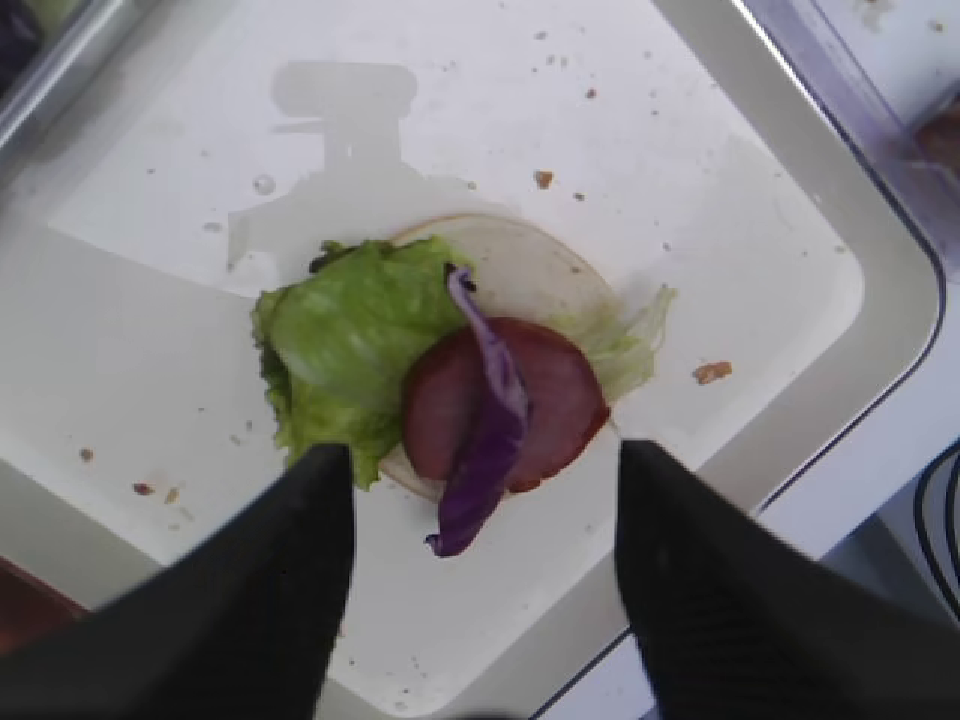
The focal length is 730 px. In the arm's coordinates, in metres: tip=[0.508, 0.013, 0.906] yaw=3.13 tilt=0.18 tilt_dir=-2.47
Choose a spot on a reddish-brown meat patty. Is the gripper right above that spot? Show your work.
Reddish-brown meat patty: pixel (444, 381)
Going straight down, the gripper lands at: (441, 357)
Offset right in the picture ≈ 0.000 m
Offset up in the picture ≈ -0.007 m
Picture right, in the arm's axes = (cos(yaw), sin(yaw)) = (cos(3.13), sin(3.13)) = (-1.000, 0.012)
Picture up, in the arm's axes = (-sin(yaw), cos(yaw)) = (-0.012, -1.000)
Move = offset right × picture right + offset up × picture up = 0.000 × (-1.000, 0.012) + (-0.007) × (-0.012, -1.000) = (0.000, 0.007) m
New position = tip + move = (0.508, 0.013) + (0.000, 0.007) = (0.508, 0.020) m
Distance to move = √(0.000² + 0.007²) = 0.007 m
Lined up (within 0.02 m)? 0.007 < 0.02, so yes
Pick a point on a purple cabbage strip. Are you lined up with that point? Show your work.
Purple cabbage strip: pixel (474, 488)
Going straight down, the gripper lands at: (441, 357)
Offset right in the picture ≈ 0.008 m
Offset up in the picture ≈ -0.040 m
Picture right, in the arm's axes = (cos(yaw), sin(yaw)) = (cos(3.13), sin(3.13)) = (-1.000, 0.012)
Picture up, in the arm's axes = (-sin(yaw), cos(yaw)) = (-0.012, -1.000)
Move = offset right × picture right + offset up × picture up = 0.008 × (-1.000, 0.012) + (-0.040) × (-0.012, -1.000) = (-0.008, 0.040) m
New position = tip + move = (0.508, 0.013) + (-0.008, 0.040) = (0.500, 0.053) m
Distance to move = √((-0.008)² + 0.040²) = 0.041 m
Lined up (within 0.02 m)? 0.041 ≥ 0.02, so no
